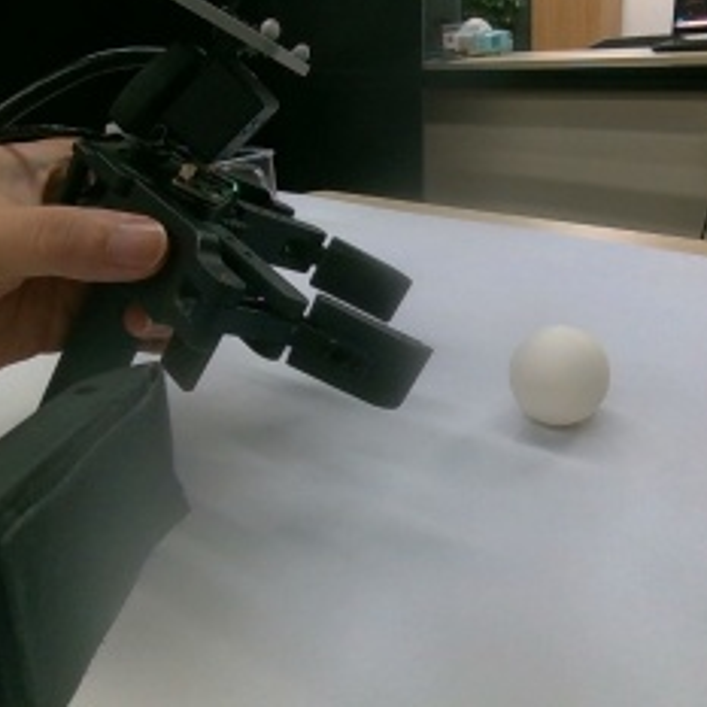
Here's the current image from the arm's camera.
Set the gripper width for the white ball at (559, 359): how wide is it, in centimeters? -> 3.7 cm
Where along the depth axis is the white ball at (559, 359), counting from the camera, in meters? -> 0.251 m
